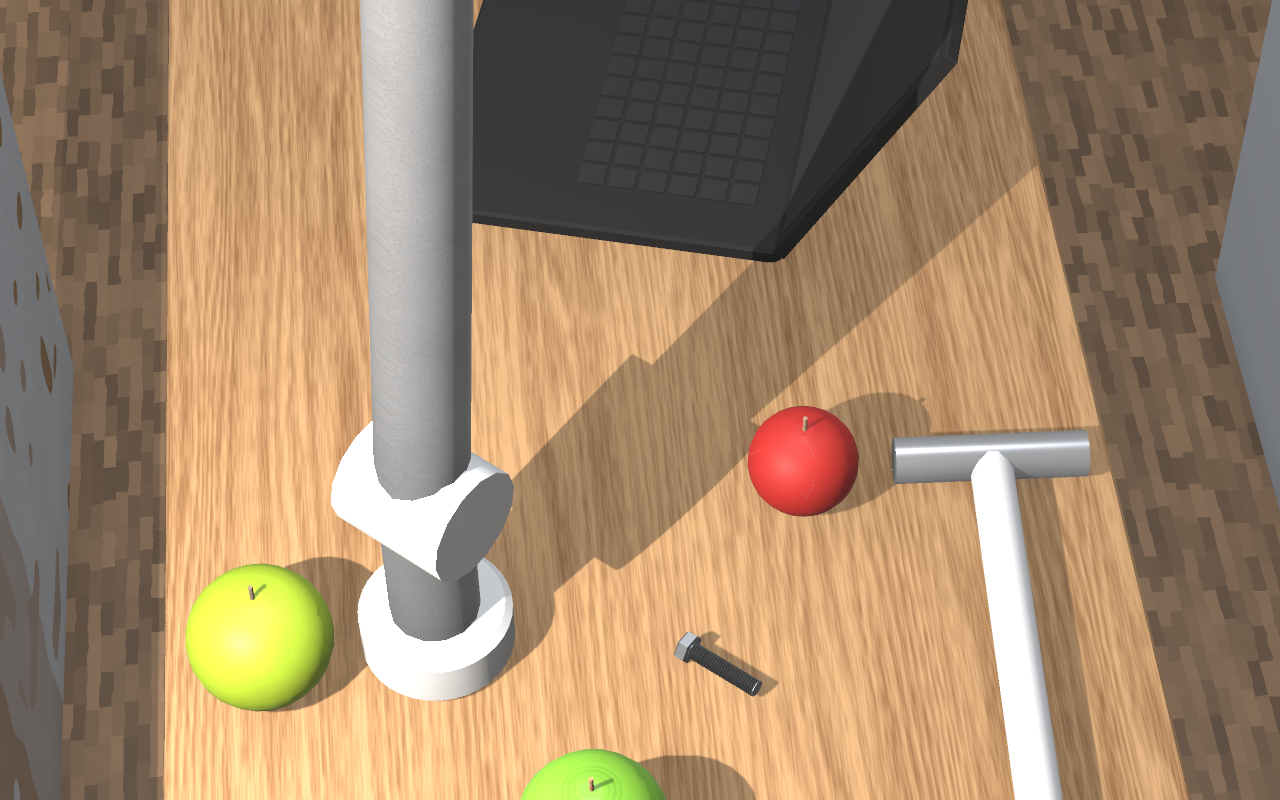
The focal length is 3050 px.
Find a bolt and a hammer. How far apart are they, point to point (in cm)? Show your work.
Bolt: at (715, 664), depth ~ 165.7 cm
Hammer: at (1006, 571), depth ~ 167.7 cm
Offset in the image plane ~ 16.8 cm
Depth offset = 167.7 - 165.7 = 2.0 cm
Distance = sqrt(offset in the image plane**2 + depth offset**2) = sqrt(16.8**2 + 2.0**2) = 16.9 cm
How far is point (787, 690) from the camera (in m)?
1.660
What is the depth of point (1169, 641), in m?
2.494
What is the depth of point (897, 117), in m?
1.733
